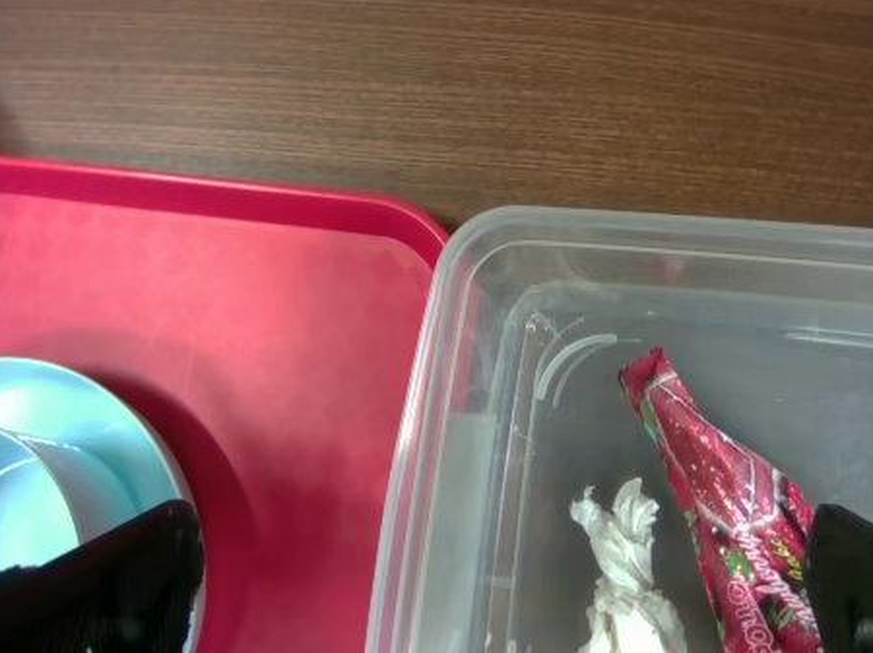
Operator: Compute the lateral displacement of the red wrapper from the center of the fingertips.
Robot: 0.083 m right
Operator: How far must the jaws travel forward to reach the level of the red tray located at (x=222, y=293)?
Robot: ~0.176 m
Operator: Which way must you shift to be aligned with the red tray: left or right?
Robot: left
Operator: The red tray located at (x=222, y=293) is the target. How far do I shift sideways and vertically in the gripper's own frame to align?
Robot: 0.123 m left; 0.038 m down
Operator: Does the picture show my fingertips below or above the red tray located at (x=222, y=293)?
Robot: below
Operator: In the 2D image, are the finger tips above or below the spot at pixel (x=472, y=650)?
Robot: above
